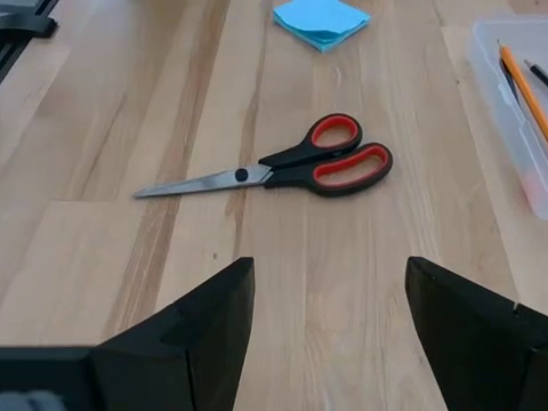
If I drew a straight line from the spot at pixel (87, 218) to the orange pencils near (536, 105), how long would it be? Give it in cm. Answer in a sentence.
Between the spot at pixel (87, 218) and the orange pencils near (536, 105), the distance is 37.5 cm.
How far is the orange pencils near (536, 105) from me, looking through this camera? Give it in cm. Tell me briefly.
The depth of the orange pencils near (536, 105) is 31.0 cm.
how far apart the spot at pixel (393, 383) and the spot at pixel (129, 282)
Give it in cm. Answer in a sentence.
A straight line from the spot at pixel (393, 383) to the spot at pixel (129, 282) would be 17.3 cm long.
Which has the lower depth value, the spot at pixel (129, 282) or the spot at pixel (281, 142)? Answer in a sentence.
Of the spot at pixel (129, 282) and the spot at pixel (281, 142), the lower depth value goes to the spot at pixel (129, 282).
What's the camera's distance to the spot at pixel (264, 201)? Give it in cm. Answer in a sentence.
The distance from the camera to the spot at pixel (264, 201) is 27.4 cm.
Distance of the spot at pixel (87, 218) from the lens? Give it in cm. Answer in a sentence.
The spot at pixel (87, 218) lies at roughly 26.6 cm from the camera.
